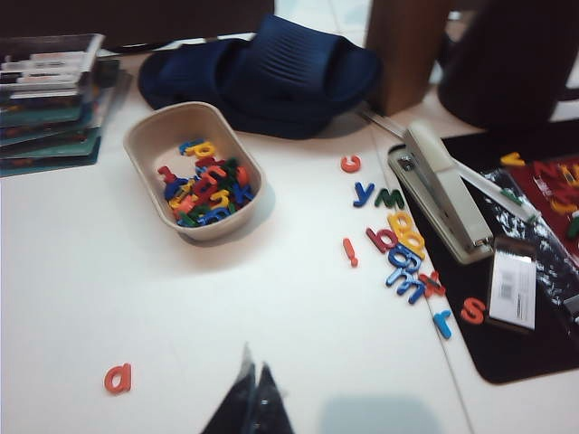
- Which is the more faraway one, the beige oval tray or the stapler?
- The beige oval tray.
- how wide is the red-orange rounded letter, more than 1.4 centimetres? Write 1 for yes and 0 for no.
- 1
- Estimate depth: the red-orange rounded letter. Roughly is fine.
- Approximately 37 centimetres.
